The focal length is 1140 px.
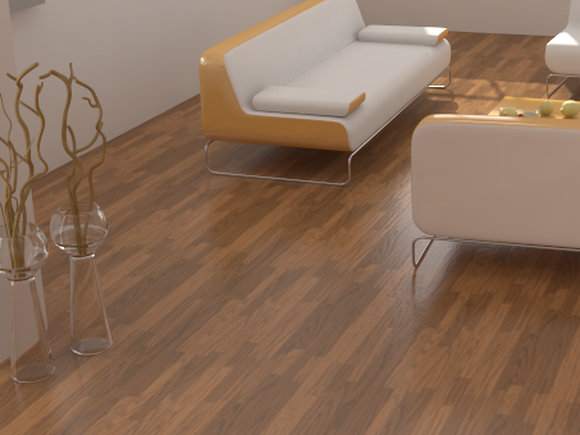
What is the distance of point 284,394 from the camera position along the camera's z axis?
3838 millimetres

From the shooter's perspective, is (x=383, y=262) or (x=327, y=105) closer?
(x=383, y=262)

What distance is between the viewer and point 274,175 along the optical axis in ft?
19.5

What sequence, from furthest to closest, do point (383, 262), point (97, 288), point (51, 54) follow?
point (51, 54) → point (383, 262) → point (97, 288)

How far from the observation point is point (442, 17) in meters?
9.13

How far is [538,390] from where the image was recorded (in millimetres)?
3777

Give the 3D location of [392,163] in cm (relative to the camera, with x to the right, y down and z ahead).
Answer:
(55, -29, 606)

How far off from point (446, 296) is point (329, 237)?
2.61 ft

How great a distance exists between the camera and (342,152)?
626 centimetres

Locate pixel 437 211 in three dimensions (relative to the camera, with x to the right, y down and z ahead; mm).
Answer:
(596, -24, 4582)

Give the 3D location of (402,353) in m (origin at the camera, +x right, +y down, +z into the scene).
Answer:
(0.40, 0.48, 4.06)

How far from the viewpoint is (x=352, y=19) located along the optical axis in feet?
24.0

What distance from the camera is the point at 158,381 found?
3.96 meters

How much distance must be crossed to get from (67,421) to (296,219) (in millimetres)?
1878

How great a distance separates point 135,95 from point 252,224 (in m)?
1.91

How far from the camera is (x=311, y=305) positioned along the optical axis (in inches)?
176

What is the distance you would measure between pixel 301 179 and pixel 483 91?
2004mm

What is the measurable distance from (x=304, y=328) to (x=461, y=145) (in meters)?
0.95

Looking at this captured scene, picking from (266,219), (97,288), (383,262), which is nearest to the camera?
(97,288)

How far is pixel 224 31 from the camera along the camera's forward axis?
7838mm

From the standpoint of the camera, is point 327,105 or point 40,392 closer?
point 40,392

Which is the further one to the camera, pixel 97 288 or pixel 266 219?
pixel 266 219

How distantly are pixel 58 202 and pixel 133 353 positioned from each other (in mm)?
1748
